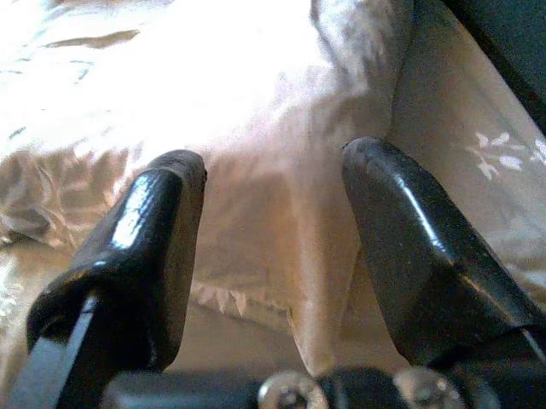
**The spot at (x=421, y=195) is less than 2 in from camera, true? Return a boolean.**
false

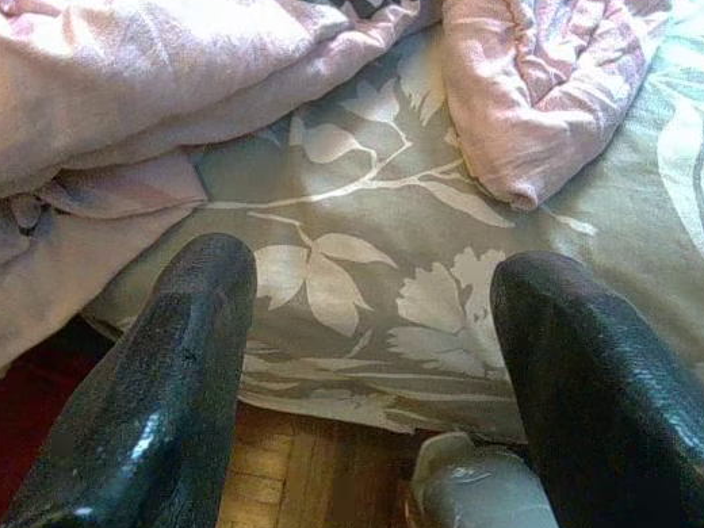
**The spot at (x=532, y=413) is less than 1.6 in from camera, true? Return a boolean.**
false

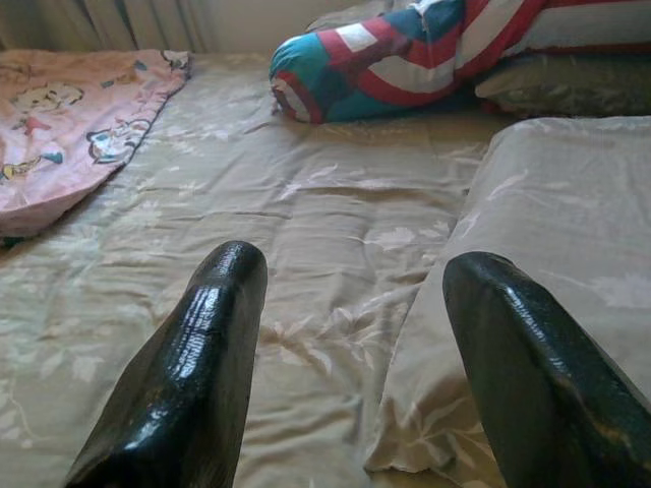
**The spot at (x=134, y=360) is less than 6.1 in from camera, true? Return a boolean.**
true

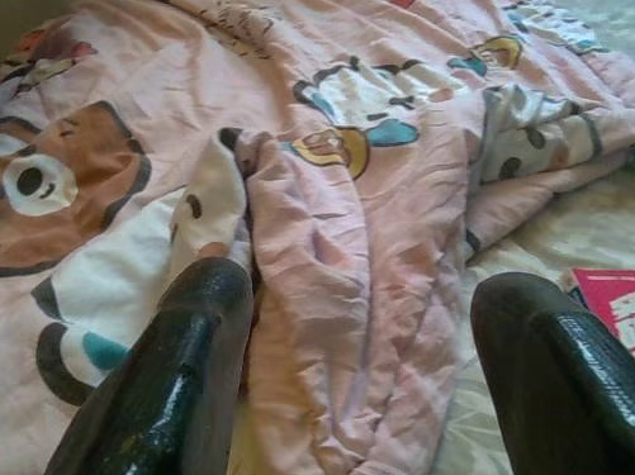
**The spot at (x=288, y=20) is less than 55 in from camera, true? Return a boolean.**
true

